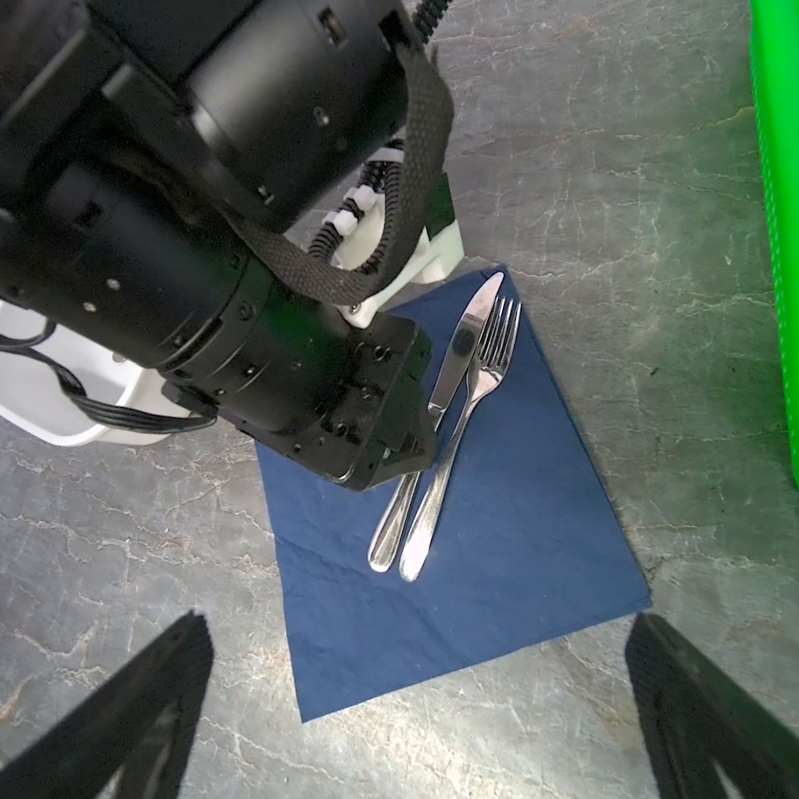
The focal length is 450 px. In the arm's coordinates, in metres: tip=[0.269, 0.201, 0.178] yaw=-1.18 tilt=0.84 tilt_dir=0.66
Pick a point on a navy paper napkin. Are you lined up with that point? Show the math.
Navy paper napkin: at (532, 572)
Going straight down, the gripper lands at: (500, 584)
Error right in the image ≈ 0.018 m
Error up in the image ≈ 0.006 m
Image right, in the arm's axes = (cos(yaw), sin(yaw)) = (cos(-1.18), sin(-1.18)) = (0.381, -0.925)
Image up, in the arm's axes = (-sin(yaw), cos(yaw)) = (0.925, 0.381)
Move = error right × image right + error up × image up = 0.018 × (0.381, -0.925) + 0.006 × (0.925, 0.381) = (0.012, -0.014) m
Target = tip + move = (0.269, 0.201) + (0.012, -0.014) = (0.281, 0.187) m
Length of the move = √(0.012² + (-0.014)²) = 0.018 m
Lined up (within 0.02 m)? 0.018 < 0.02, so yes
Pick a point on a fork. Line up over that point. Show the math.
Fork: at (487, 367)
Going straight down, the gripper lands at: (500, 584)
Error right in the image ≈ 0.000 m
Error up in the image ≈ 0.117 m
Image right, in the arm's axes = (cos(yaw), sin(yaw)) = (cos(-1.18), sin(-1.18)) = (0.381, -0.925)
Image up, in the arm's axes = (-sin(yaw), cos(yaw)) = (0.925, 0.381)
Move = error right × image right + error up × image up = 0.000 × (0.381, -0.925) + 0.117 × (0.925, 0.381) = (0.108, 0.045) m
Target = tip + move = (0.269, 0.201) + (0.108, 0.045) = (0.377, 0.246) m
Length of the move = √(0.108² + 0.045²) = 0.117 m
Lined up already (within 0.02 m)? 0.117 ≥ 0.02, so no
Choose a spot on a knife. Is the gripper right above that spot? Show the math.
Knife: at (385, 542)
Going straight down, the gripper lands at: (500, 584)
Error right in the image ≈ -0.066 m
Error up in the image ≈ 0.021 m
Image right, in the arm's axes = (cos(yaw), sin(yaw)) = (cos(-1.18), sin(-1.18)) = (0.381, -0.925)
Image up, in the arm's axes = (-sin(yaw), cos(yaw)) = (0.925, 0.381)
Move = error right × image right + error up × image up = -0.066 × (0.381, -0.925) + 0.021 × (0.925, 0.381) = (-0.006, 0.069) m
Target = tip + move = (0.269, 0.201) + (-0.006, 0.069) = (0.263, 0.270) m
Length of the move = √((-0.006)² + 0.069²) = 0.069 m
Lined up (within 0.02 m)? 0.069 ≥ 0.02, so no
